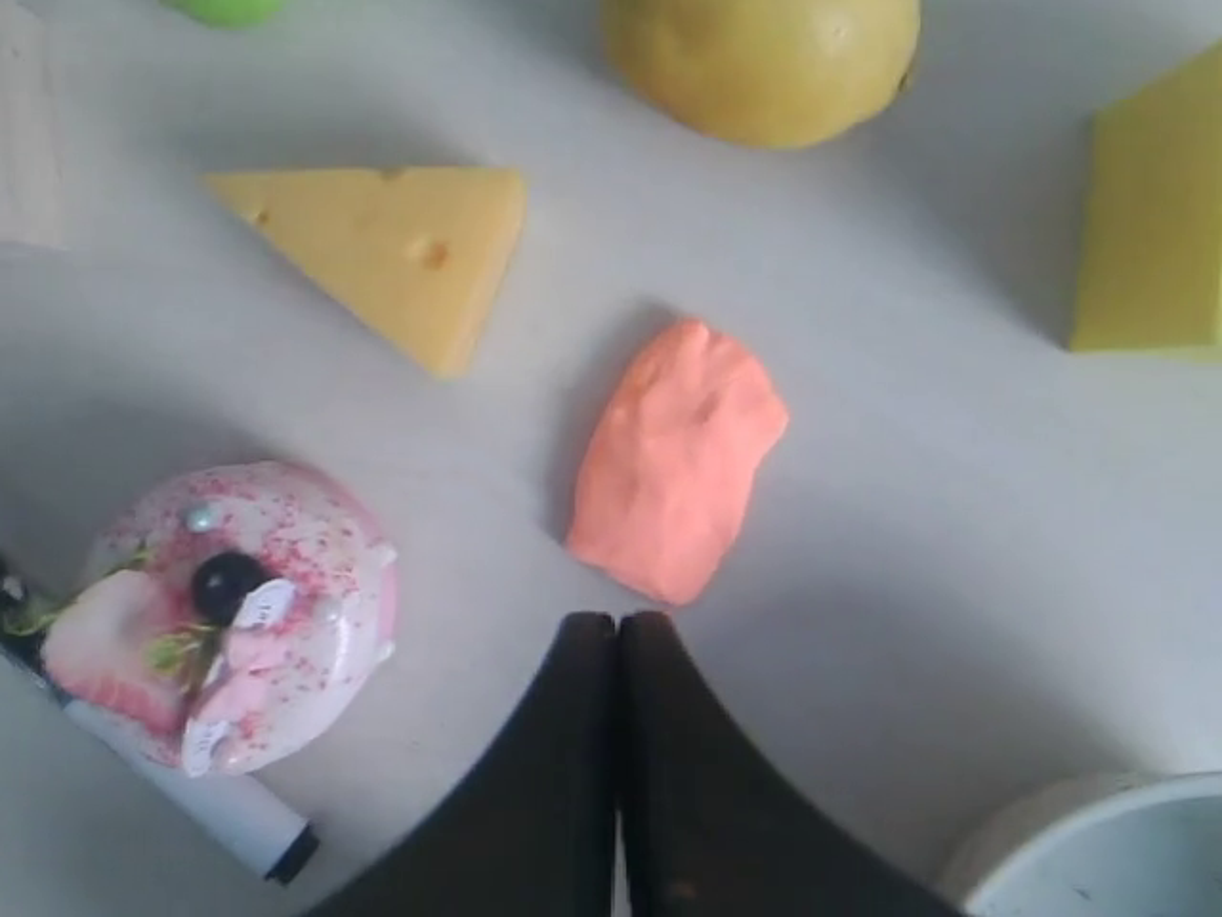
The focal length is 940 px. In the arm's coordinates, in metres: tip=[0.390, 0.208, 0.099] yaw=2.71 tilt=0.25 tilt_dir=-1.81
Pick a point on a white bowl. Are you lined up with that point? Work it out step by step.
White bowl: at (1117, 845)
Going straight down, the gripper lands at: (629, 497)
Offset right in the picture ≈ 0.124 m
Offset up in the picture ≈ -0.081 m
Picture right, in the arm's axes = (cos(yaw), sin(yaw)) = (cos(2.71), sin(2.71)) = (-0.908, 0.418)
Picture up, in the arm's axes = (-sin(yaw), cos(yaw)) = (-0.418, -0.908)
Move = offset right × picture right + offset up × picture up = 0.124 × (-0.908, 0.418) + (-0.081) × (-0.418, -0.908) = (-0.079, 0.125) m
Goal = tip + move = (0.390, 0.208) + (-0.079, 0.125) = (0.311, 0.333) m
Distance to move = √((-0.079)² + 0.125²) = 0.148 m
Lined up (within 0.02 m)? 0.148 ≥ 0.02, so no
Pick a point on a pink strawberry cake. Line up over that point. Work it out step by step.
Pink strawberry cake: at (231, 619)
Going straight down, the gripper lands at: (629, 497)
Offset right in the picture ≈ -0.086 m
Offset up in the picture ≈ -0.022 m
Picture right, in the arm's axes = (cos(yaw), sin(yaw)) = (cos(2.71), sin(2.71)) = (-0.908, 0.418)
Picture up, in the arm's axes = (-sin(yaw), cos(yaw)) = (-0.418, -0.908)
Move = offset right × picture right + offset up × picture up = -0.086 × (-0.908, 0.418) + (-0.022) × (-0.418, -0.908) = (0.087, -0.016) m
Goal = tip + move = (0.390, 0.208) + (0.087, -0.016) = (0.477, 0.192) m
Distance to move = √(0.087² + (-0.016)²) = 0.088 m
Lined up to begin with (within 0.02 m)? 0.088 ≥ 0.02, so no
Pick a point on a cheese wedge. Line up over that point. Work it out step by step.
Cheese wedge: at (413, 247)
Going straight down, the gripper lands at: (629, 497)
Offset right in the picture ≈ -0.054 m
Offset up in the picture ≈ 0.061 m
Picture right, in the arm's axes = (cos(yaw), sin(yaw)) = (cos(2.71), sin(2.71)) = (-0.908, 0.418)
Picture up, in the arm's axes = (-sin(yaw), cos(yaw)) = (-0.418, -0.908)
Move = offset right × picture right + offset up × picture up = -0.054 × (-0.908, 0.418) + 0.061 × (-0.418, -0.908) = (0.024, -0.078) m
Goal = tip + move = (0.390, 0.208) + (0.024, -0.078) = (0.414, 0.130) m
Distance to move = √(0.024² + (-0.078)²) = 0.082 m
Lined up to begin with (within 0.02 m)? 0.082 ≥ 0.02, so no
